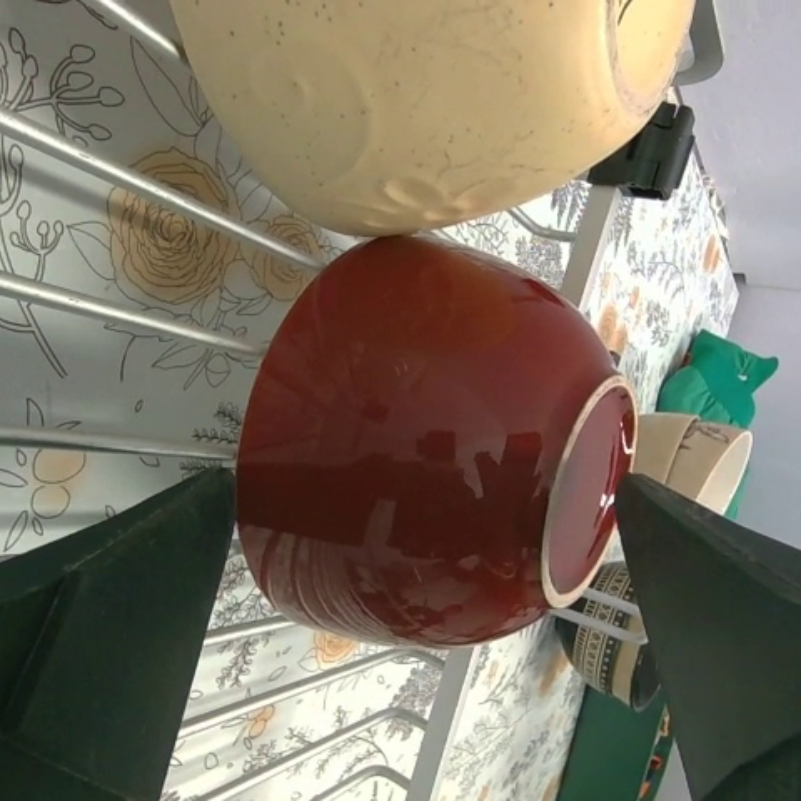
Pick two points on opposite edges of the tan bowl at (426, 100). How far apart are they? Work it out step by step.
Physical size ≈ 8.5 cm
Opposite edges: (217, 118), (649, 118)
Apparent size = 649 - 217 = 432 px
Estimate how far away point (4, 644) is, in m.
0.070
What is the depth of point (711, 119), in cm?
55.4
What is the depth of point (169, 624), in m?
0.114
